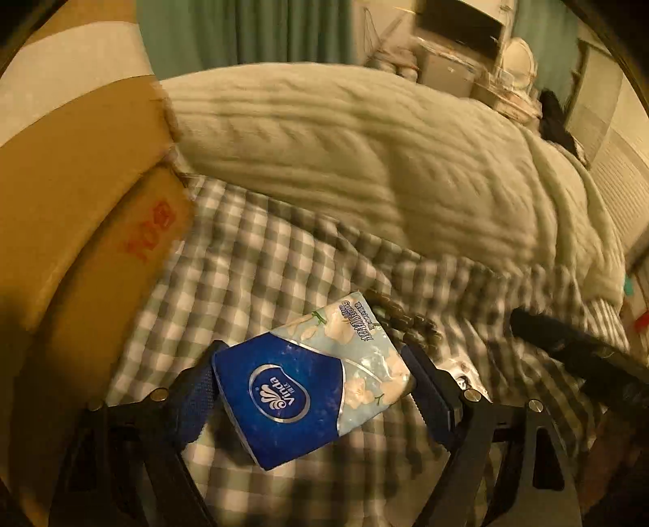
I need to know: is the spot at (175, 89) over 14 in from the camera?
No

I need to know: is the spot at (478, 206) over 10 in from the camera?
No

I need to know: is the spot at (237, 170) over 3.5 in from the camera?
Yes

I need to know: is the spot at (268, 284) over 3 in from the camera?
Yes

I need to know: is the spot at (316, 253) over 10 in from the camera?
No

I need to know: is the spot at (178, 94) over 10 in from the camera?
No

